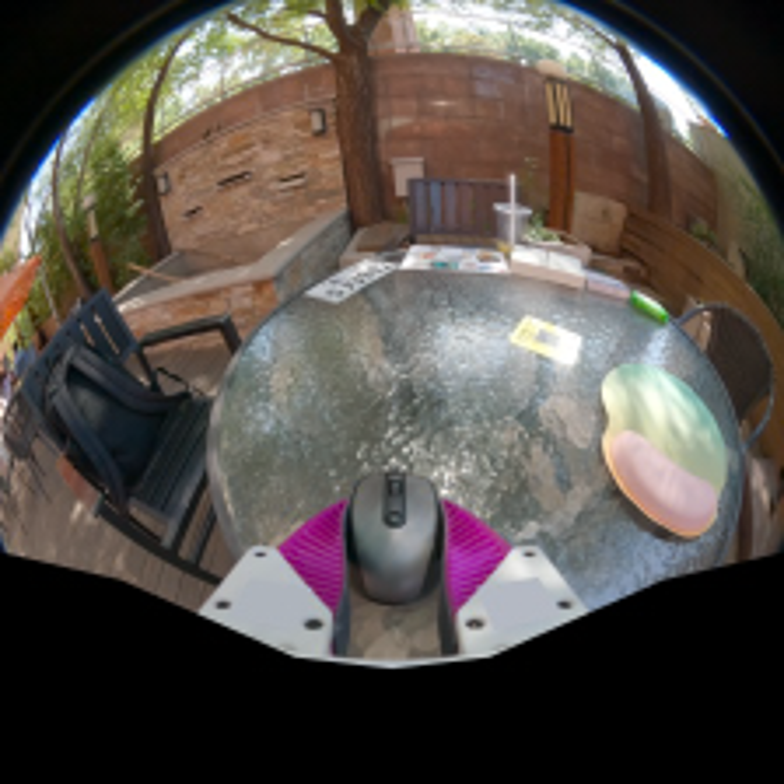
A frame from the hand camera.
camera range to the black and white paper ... 51.9 centimeters
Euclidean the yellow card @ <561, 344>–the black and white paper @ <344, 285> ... 37.1 centimeters
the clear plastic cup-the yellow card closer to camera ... the yellow card
